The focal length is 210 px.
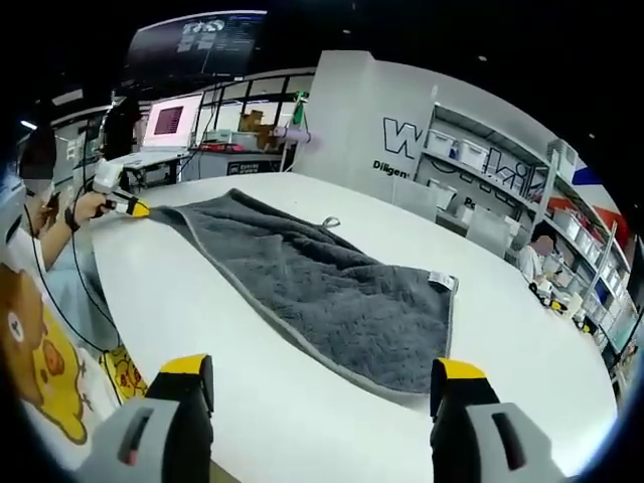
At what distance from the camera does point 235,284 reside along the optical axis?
285 millimetres

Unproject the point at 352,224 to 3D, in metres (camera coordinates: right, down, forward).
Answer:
(0.091, -0.106, 0.649)

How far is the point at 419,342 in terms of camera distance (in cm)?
25.4

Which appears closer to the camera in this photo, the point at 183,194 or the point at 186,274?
the point at 186,274

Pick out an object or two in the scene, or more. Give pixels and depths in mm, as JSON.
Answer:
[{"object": "white tabletop", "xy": [302, 403], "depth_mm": 170}]

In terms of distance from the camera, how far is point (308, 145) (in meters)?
2.709

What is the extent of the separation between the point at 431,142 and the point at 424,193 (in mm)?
776

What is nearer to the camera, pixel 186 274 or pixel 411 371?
pixel 411 371

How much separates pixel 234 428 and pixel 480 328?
44.0 centimetres

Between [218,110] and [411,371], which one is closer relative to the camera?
[411,371]

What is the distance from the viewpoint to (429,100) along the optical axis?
1890 millimetres

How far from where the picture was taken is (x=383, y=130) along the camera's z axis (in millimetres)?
2323

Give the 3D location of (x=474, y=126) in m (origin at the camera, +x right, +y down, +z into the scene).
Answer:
(1.643, -1.446, 1.523)

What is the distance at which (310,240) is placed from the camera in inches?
15.27

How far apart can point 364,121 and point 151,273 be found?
2923 millimetres

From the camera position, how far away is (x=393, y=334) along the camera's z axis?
0.851 ft

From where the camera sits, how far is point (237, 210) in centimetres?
50.4

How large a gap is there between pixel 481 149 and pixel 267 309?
2.214m
